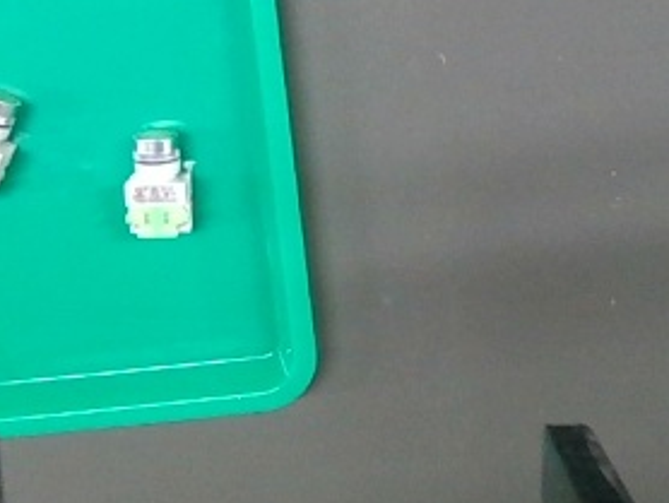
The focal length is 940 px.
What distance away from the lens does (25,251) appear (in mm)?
602

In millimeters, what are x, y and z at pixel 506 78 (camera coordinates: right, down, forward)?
(107, -108, 571)

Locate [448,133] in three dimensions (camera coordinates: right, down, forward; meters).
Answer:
(0.072, -0.075, 0.582)

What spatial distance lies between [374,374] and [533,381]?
0.106m

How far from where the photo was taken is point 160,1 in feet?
1.812

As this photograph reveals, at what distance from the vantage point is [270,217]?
57.8 centimetres

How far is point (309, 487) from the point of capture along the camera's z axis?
660 millimetres

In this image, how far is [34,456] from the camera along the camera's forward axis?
649mm

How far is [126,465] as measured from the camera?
2.140ft

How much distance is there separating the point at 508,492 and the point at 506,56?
30.0cm

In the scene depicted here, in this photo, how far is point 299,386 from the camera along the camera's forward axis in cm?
60.5

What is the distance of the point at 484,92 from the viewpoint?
57.4 cm

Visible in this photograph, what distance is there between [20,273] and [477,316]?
0.298 m

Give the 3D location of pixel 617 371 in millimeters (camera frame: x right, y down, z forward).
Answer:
(189, 79, 636)

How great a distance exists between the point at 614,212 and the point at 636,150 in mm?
43

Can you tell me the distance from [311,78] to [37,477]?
1.087 feet

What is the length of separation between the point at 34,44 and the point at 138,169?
0.331 ft

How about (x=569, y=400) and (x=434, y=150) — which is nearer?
(x=434, y=150)

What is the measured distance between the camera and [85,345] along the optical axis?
623 millimetres
